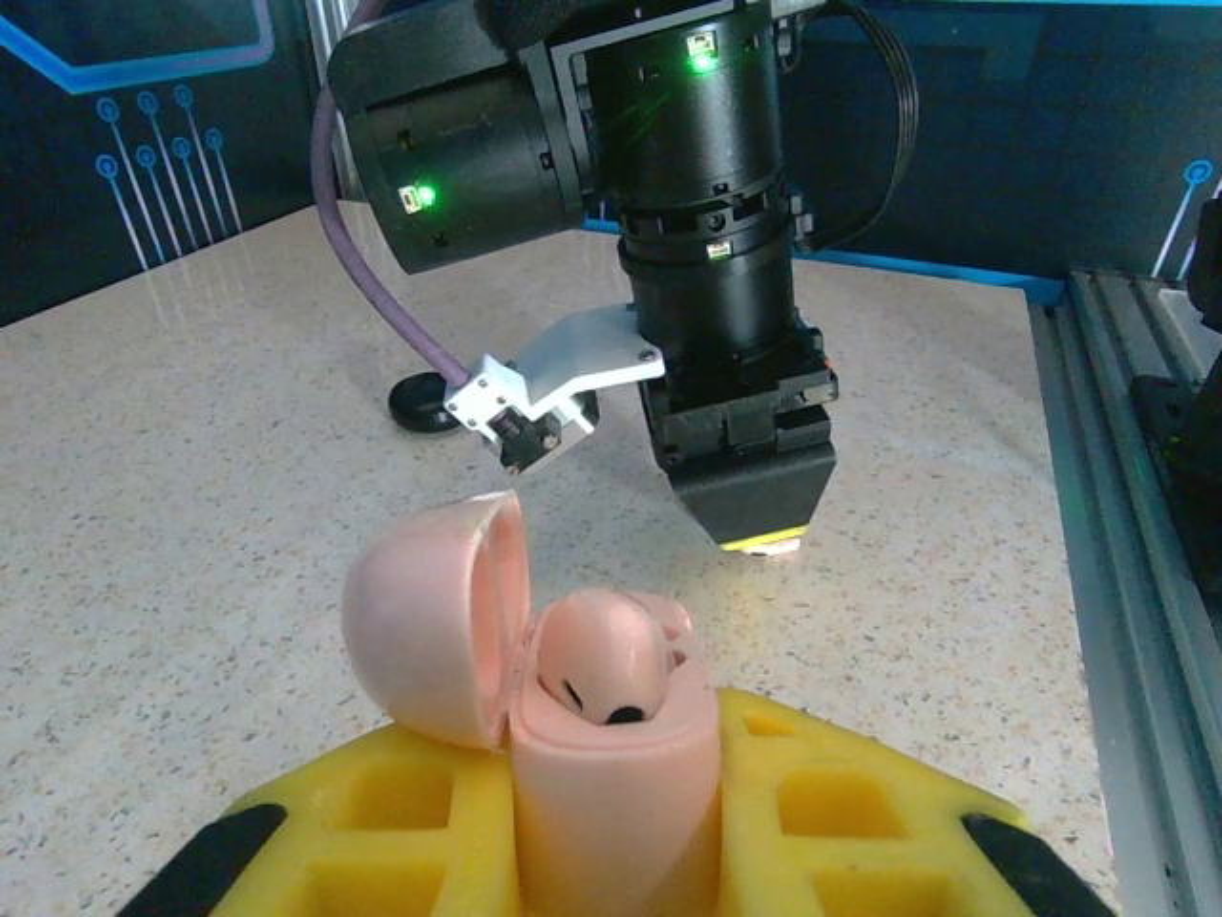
Q1. What's the actual width across the seated earbud? Give it in centimetres.
A1. 1.3 cm

Q2. i need the depth for the pale-pink charging case
Give it in centimetres.
A2. 6.2 cm

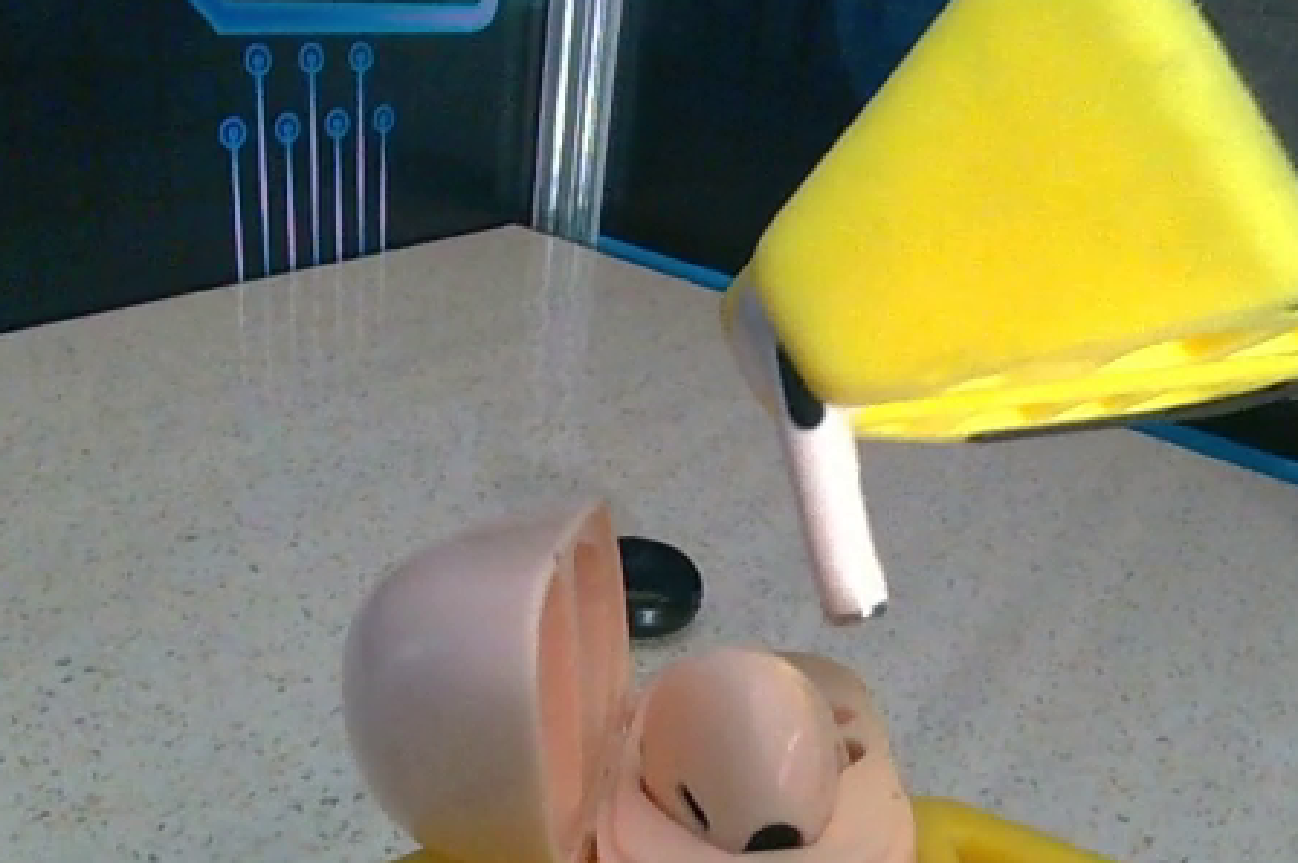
Q3. i need the depth for the seated earbud seen at (740,739)
Give it in centimetres.
A3. 6.8 cm

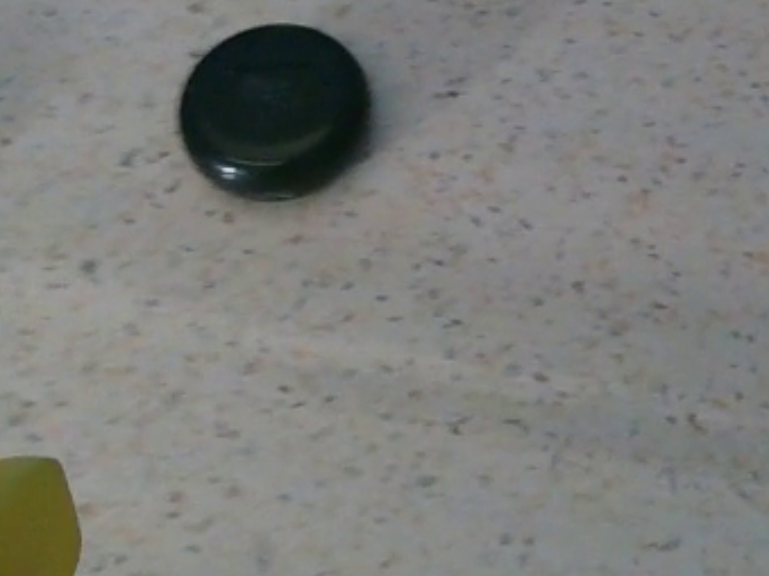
Q4. i need the depth for the black round disc
Give it in centimetres.
A4. 21.8 cm

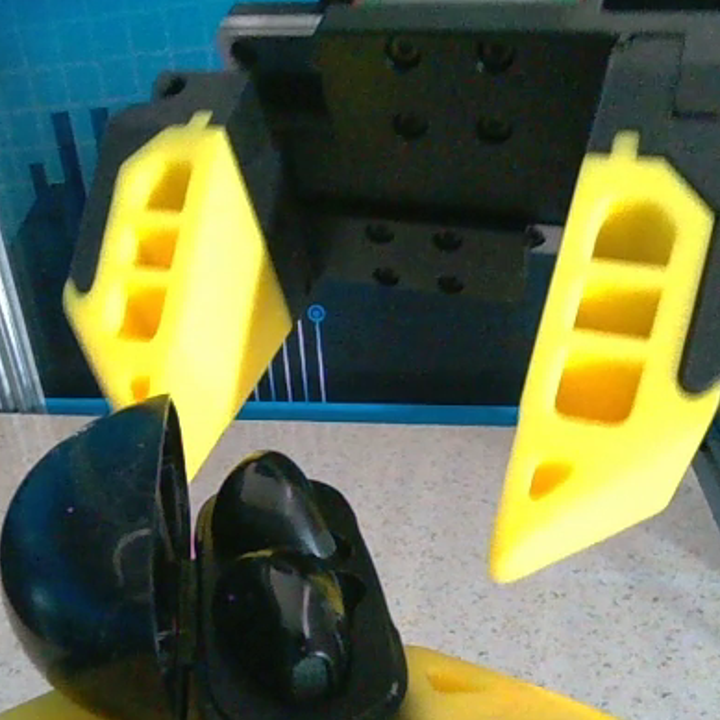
Q5. i need the depth for the black glossy earbud seen at (280,606)
Give it in centimetres.
A5. 6.4 cm

